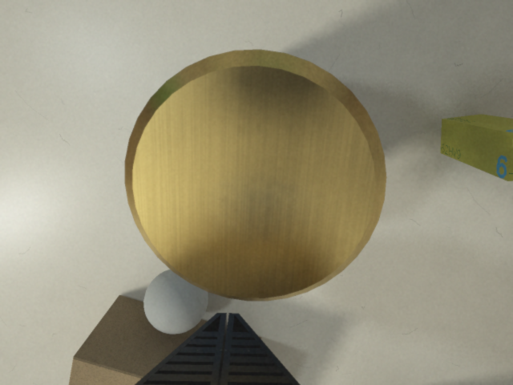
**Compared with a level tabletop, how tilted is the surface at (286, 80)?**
~0°

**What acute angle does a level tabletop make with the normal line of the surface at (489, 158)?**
~0°

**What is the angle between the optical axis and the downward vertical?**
~18°

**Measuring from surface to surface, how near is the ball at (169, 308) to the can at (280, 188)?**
~5.9 centimetres

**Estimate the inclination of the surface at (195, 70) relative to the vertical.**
~45°

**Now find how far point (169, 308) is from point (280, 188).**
~13.5 centimetres

